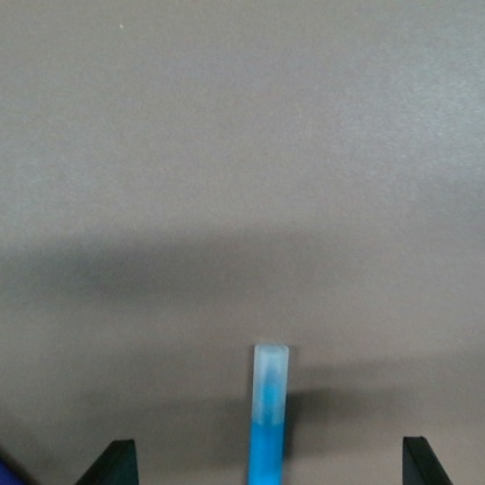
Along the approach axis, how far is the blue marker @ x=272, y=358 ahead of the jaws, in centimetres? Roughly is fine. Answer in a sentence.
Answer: The remaining forward travel before the fingers are even with the blue marker @ x=272, y=358 is 4 cm.
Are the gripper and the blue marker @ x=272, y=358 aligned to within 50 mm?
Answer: yes
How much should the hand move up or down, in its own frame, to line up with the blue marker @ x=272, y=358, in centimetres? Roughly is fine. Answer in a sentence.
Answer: The up/down move of the end effector in its own frame that lines it up with the blue marker @ x=272, y=358 is 2 cm up.
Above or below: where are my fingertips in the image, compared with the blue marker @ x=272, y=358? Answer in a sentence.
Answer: The fingertips appear below the blue marker @ x=272, y=358 in the image.
